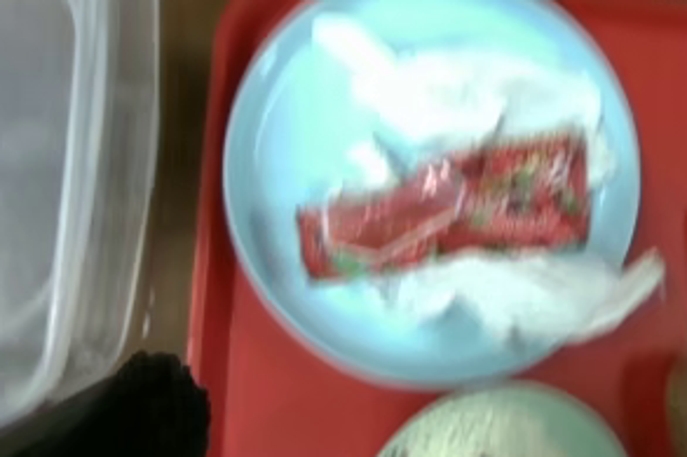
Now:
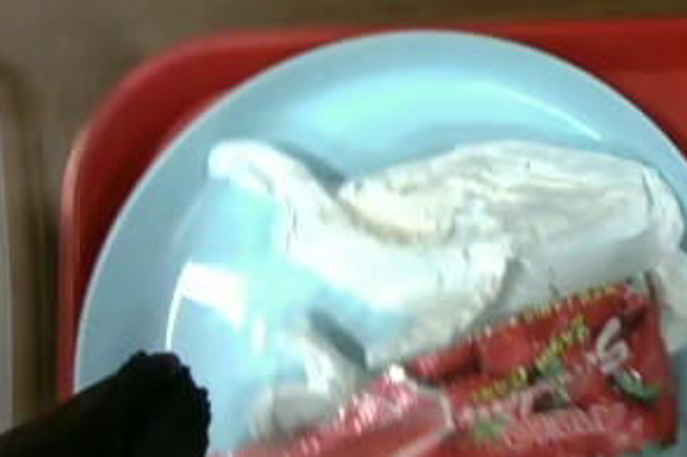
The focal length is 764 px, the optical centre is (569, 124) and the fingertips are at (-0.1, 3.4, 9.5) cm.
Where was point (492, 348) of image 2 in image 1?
[492, 162]
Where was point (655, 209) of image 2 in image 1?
[587, 97]
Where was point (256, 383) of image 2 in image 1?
[330, 176]
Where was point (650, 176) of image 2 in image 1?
[585, 78]
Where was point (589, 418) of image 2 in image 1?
[540, 218]
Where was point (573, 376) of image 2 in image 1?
[534, 190]
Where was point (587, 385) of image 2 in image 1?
[541, 197]
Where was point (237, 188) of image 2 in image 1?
[331, 47]
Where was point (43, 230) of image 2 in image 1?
[179, 69]
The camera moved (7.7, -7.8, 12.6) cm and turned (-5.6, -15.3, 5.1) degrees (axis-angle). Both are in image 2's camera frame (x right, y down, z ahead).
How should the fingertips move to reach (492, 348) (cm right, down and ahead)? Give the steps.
Same point in image 1: (492, 162)
Lens distortion: small
Without the rotation = (492, 162) rotated by (5.6, 15.3, -5.1) degrees = (698, 84)
Shift in y = 84 - 348 = -264 px
Pixels from centre = 84 - 124 = -40 px
Depth = (focal length * move down - pixels from centre * move ahead) / shift = (764 * (-7.8) - (-40) * 12.6) / (-264) = (-5959.2 - (-504)) / (-264) = -5455.2 / (-264) = 20.7 cm
Right of the camera = (x - centre x) * depth / focal length = (492 - 569) * 20.7 / 764 = -2.1 cm
Down from the camera = (y - centre y) * depth / focal length = (348 - 124) * 20.7 / 764 = 6.1 cm
Offset = (right, down, depth) - fingertips = (-2.1, 6.1, 20.7) - (-0.1, 3.4, 9.5) = (-2.0, 2.7, 11.2) cm
Between the fingers? no
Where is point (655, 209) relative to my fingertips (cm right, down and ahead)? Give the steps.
Same point in image 1: (587, 97)
Lens distortion: small
Without the rotation = (587, 97) rotated by (5.6, 15.3, -5.1) degrees = (792, 8)
Shift in y = 8 - 209 = -201 px
Pixels from centre = 8 - 124 = -116 px
Depth = (focal length * move down - pixels from centre * move ahead) / shift = (764 * (-7.8) - (-116) * 12.6) / (-201) = (-5959.2 - (-1461.6)) / (-201) = -4497.6 / (-201) = 22.4 cm
Right of the camera = (x - centre x) * depth / focal length = (655 - 569) * 22.4 / 764 = 2.5 cm
Down from the camera = (y - centre y) * depth / focal length = (209 - 124) * 22.4 / 764 = 2.5 cm
Offset = (right, down, depth) - fingertips = (2.5, 2.5, 22.4) - (-0.1, 3.4, 9.5) = (2.6, -0.9, 12.9) cm
Between the fingers? no
